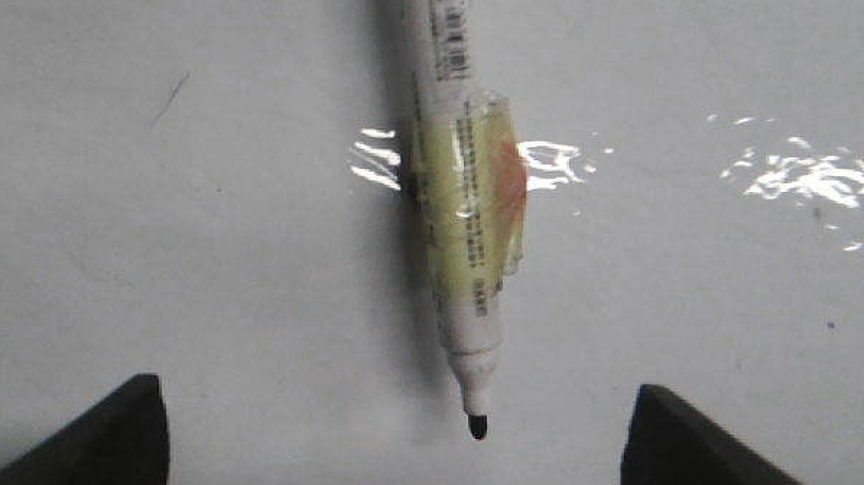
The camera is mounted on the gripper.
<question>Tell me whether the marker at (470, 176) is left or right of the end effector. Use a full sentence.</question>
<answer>The marker at (470, 176) is positioned to the gripper's right.</answer>
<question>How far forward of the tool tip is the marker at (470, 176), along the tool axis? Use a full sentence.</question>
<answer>The remaining forward travel before the fingers are even with the marker at (470, 176) is 0.065 metres.</answer>
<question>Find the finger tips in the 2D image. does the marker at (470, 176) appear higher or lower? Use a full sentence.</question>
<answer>The marker at (470, 176) is higher in the 2D image.</answer>
